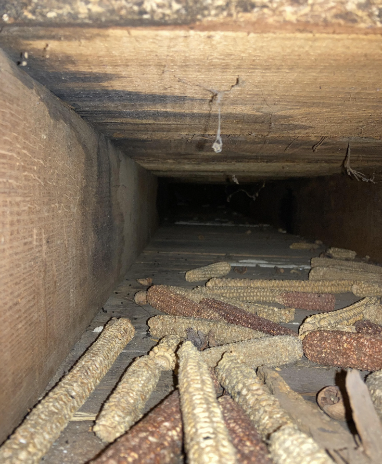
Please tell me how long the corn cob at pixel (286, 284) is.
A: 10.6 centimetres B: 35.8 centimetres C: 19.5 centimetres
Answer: C
